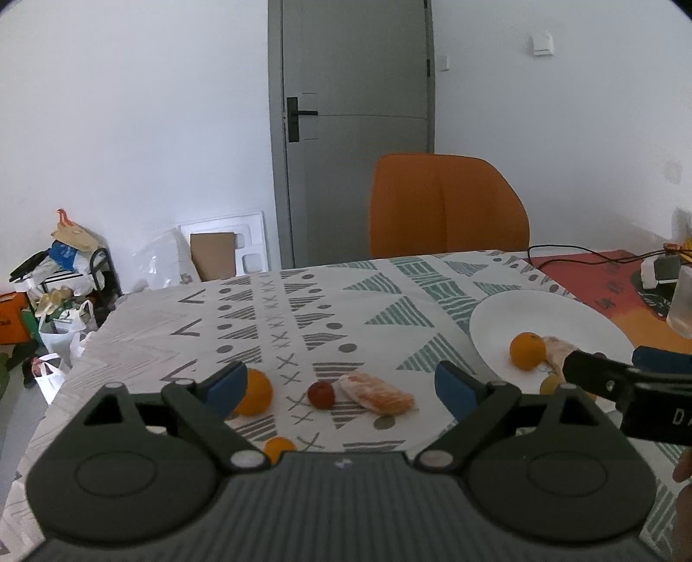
Which has the lower depth value, the grey door or the white plate? Answer: the white plate
Given the small red fruit and the orange chair, return the one closer to the camera. Answer: the small red fruit
How wide must the gripper open to fit around the small red fruit, in centimeters? Answer: 2.4 centimetres
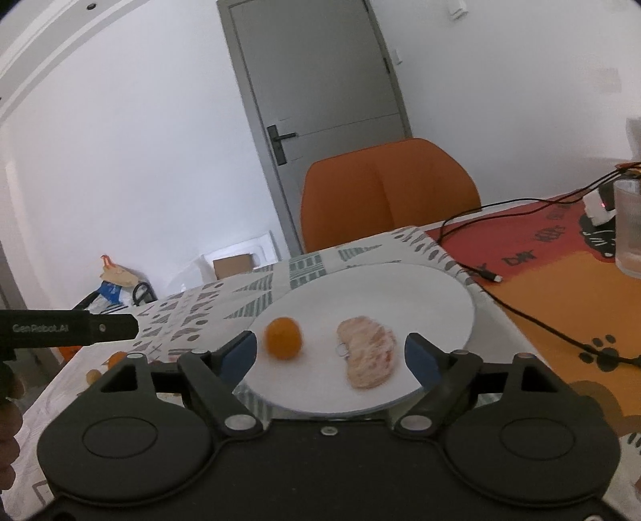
Which has the lower depth value, the white plate or the small round orange? Answer: the small round orange
How wide must the gripper open to fit around the small round orange, in centimeters? Answer: 3.3 centimetres
